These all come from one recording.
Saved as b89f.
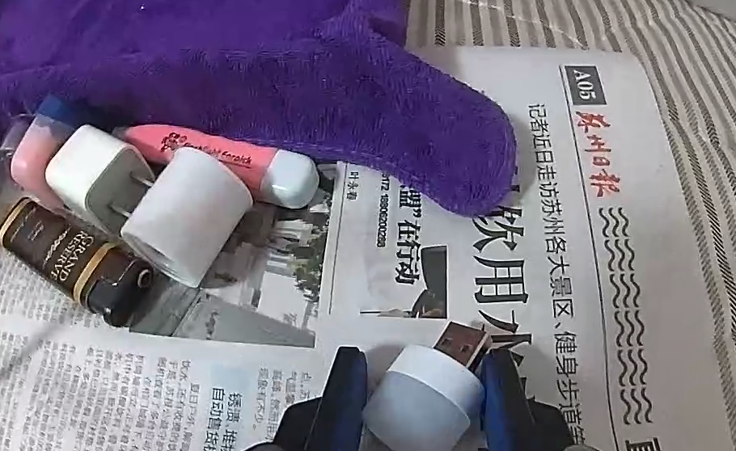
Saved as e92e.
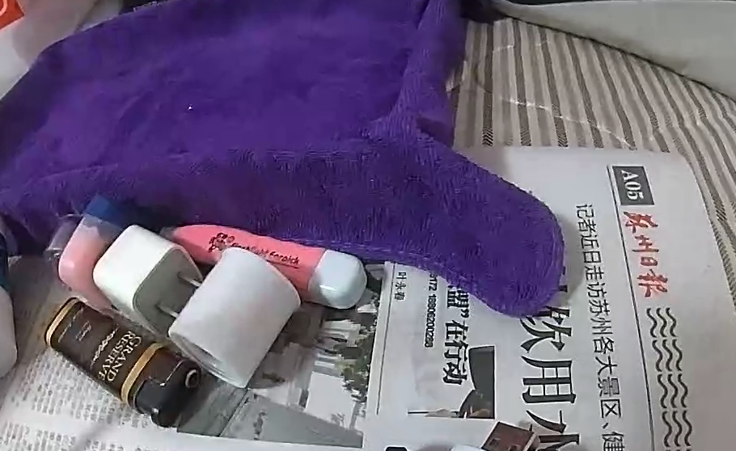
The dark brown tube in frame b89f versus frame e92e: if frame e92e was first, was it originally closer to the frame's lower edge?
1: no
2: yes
2: yes
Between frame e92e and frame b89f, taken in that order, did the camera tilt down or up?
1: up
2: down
2: down
